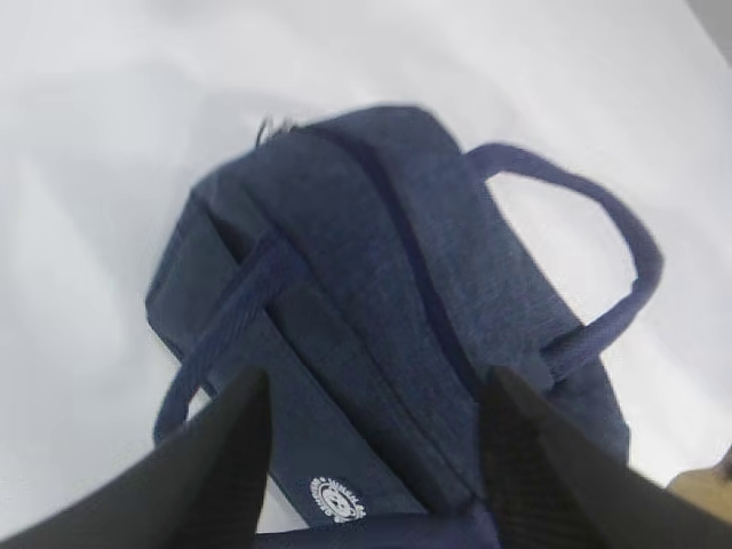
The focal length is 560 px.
Estimate how far from the lens the point at x=493, y=45 is. Report lengths in millimeters. Digits only.

559

I want the one farther from the camera, the point at x=663, y=215 or the bag at x=378, y=263.

point at x=663, y=215

How far is the point at x=9, y=289 from where the picture was taken, in millimeters? Digits only.

335

